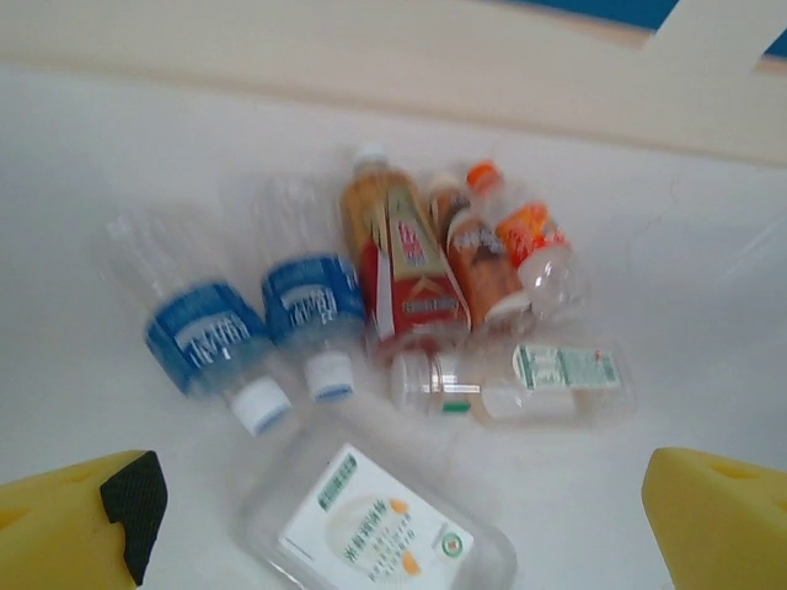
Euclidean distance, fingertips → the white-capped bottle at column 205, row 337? 0.210 m
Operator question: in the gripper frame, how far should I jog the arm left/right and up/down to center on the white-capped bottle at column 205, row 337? left 0.109 m, down 0.068 m
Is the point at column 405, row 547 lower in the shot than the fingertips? yes
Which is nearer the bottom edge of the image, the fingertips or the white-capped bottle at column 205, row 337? the fingertips
